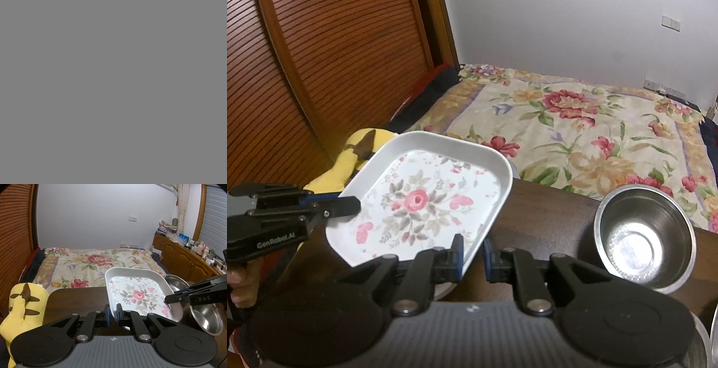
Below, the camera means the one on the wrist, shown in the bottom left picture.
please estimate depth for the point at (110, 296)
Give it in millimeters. 189 mm
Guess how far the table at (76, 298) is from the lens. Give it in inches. 11.7 in
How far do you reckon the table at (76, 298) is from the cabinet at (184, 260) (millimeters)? 1718 mm
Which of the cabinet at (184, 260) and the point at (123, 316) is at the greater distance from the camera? the cabinet at (184, 260)
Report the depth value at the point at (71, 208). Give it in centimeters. 144.6 cm
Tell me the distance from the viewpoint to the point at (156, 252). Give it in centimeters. 205.2 cm
